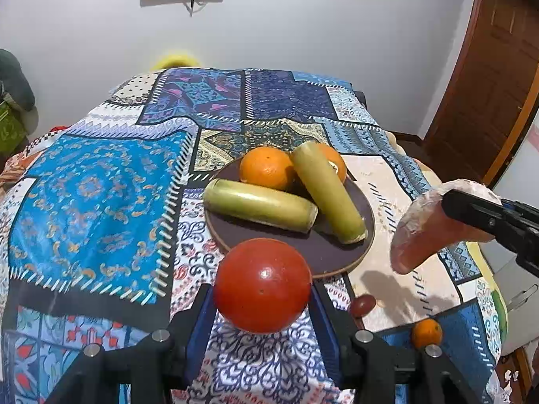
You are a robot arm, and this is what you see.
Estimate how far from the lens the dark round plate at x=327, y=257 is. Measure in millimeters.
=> 236
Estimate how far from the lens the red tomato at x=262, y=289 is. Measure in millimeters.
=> 98
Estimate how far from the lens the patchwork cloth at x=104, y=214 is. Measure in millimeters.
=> 217
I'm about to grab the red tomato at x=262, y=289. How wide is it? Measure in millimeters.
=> 44
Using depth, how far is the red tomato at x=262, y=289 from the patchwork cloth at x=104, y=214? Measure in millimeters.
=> 210
